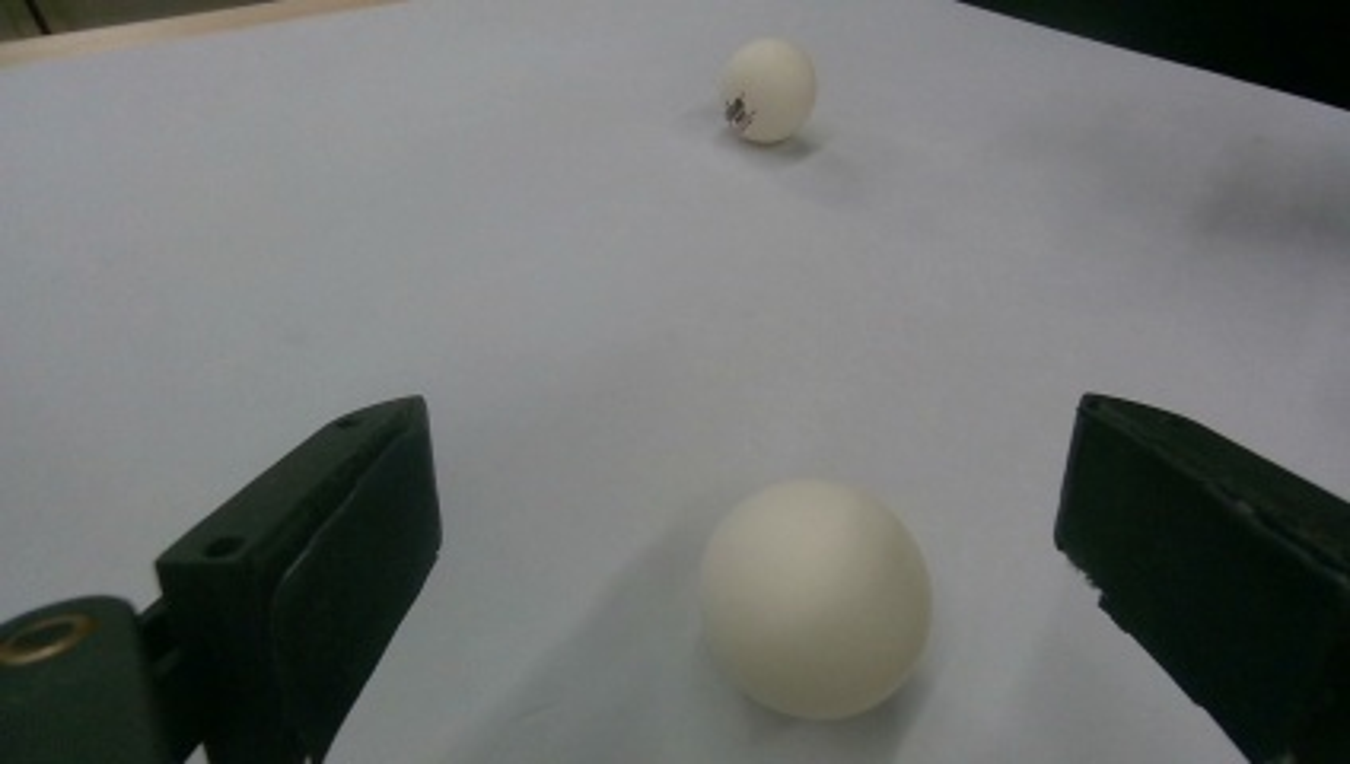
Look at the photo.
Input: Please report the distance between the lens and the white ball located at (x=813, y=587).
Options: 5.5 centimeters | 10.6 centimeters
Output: 10.6 centimeters
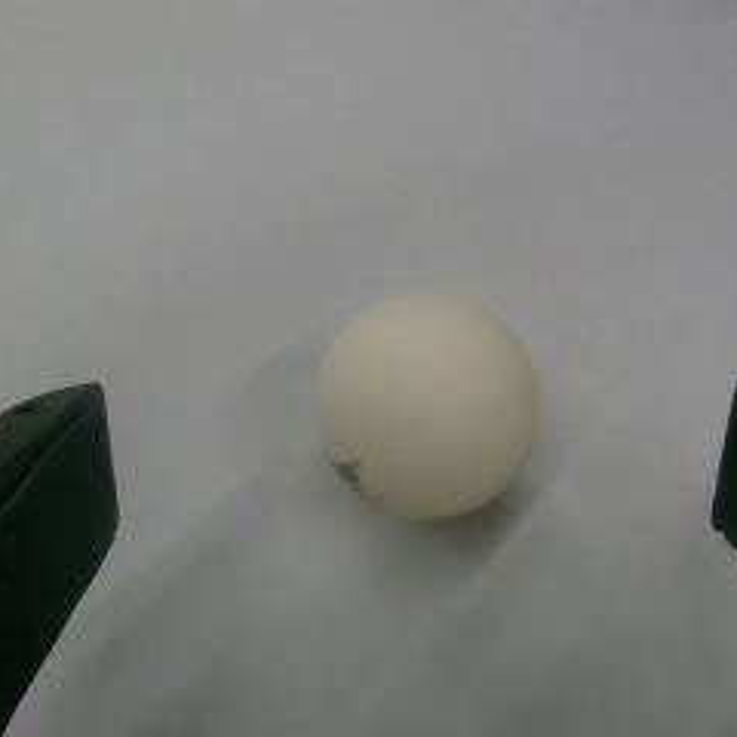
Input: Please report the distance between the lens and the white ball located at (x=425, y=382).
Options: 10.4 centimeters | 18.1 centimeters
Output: 10.4 centimeters
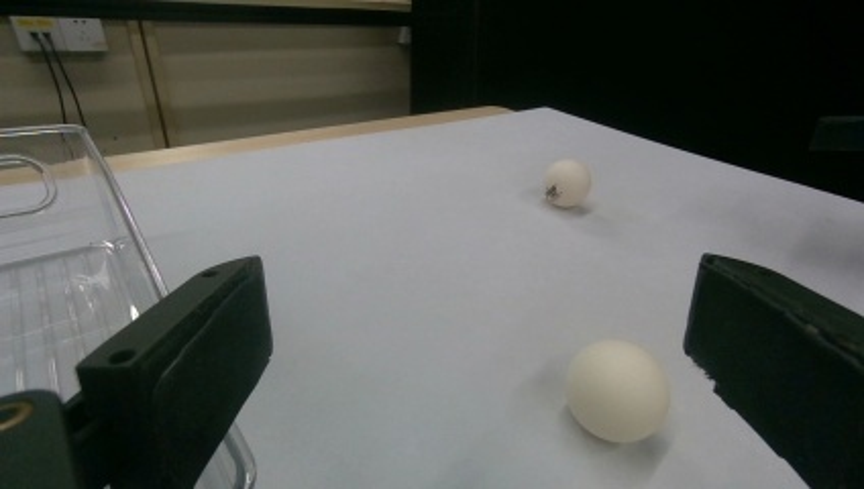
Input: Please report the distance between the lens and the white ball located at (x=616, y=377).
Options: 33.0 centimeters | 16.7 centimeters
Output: 16.7 centimeters
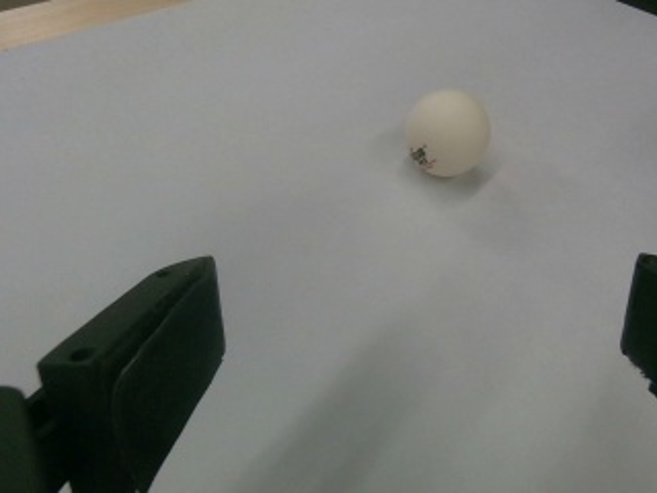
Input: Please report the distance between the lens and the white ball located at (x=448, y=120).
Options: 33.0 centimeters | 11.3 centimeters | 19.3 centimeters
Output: 19.3 centimeters
